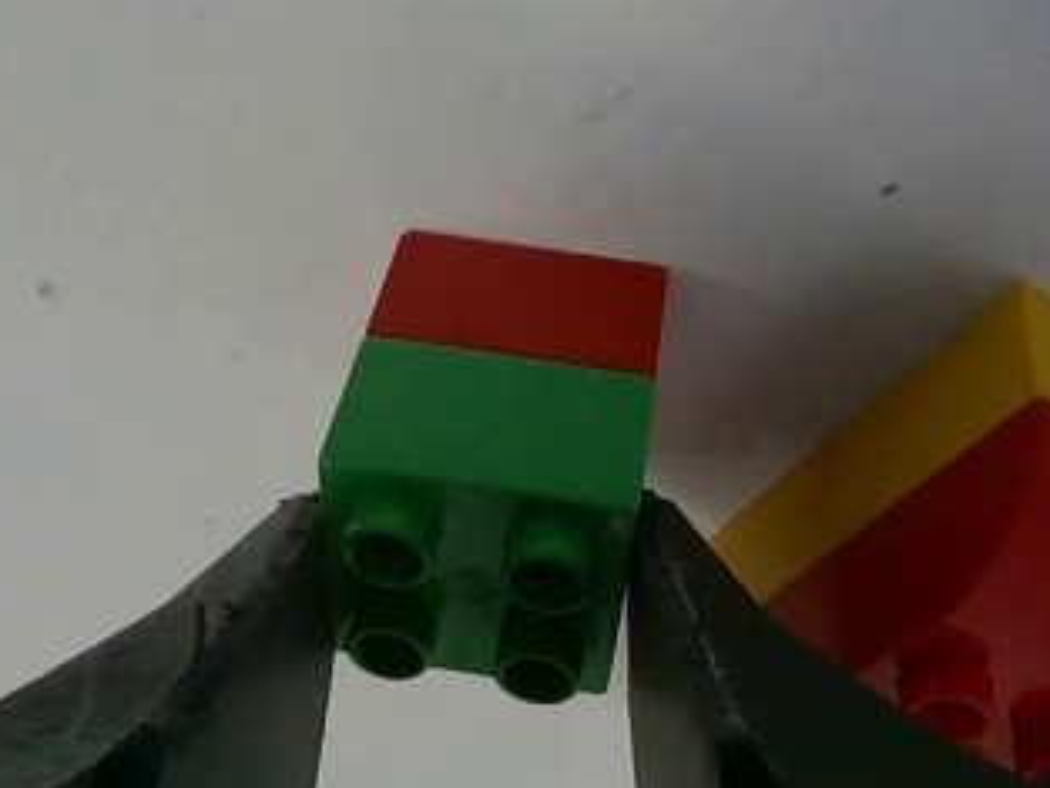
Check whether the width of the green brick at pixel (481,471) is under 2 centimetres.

nope

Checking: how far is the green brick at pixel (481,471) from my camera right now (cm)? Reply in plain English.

13 centimetres from the camera.

